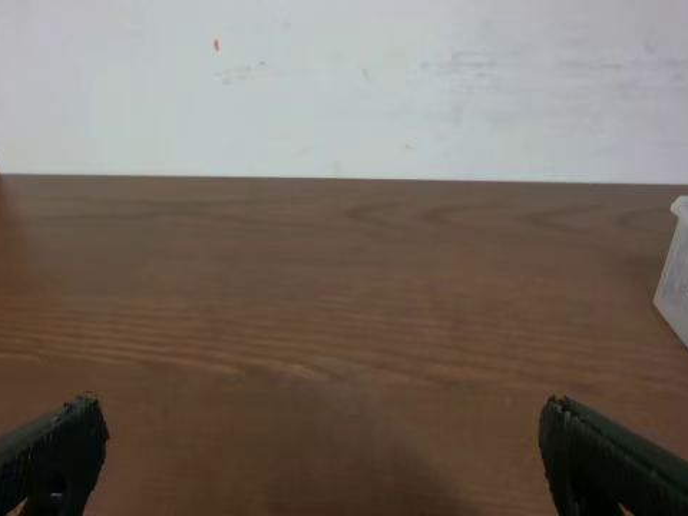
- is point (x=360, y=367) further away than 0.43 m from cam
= Nope.
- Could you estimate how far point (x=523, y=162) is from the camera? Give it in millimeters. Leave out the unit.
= 584
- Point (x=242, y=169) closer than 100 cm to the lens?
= Yep.
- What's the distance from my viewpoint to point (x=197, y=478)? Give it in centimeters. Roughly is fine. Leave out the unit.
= 26
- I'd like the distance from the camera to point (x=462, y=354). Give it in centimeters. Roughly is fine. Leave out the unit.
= 35
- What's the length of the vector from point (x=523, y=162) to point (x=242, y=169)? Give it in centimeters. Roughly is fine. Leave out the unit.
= 36
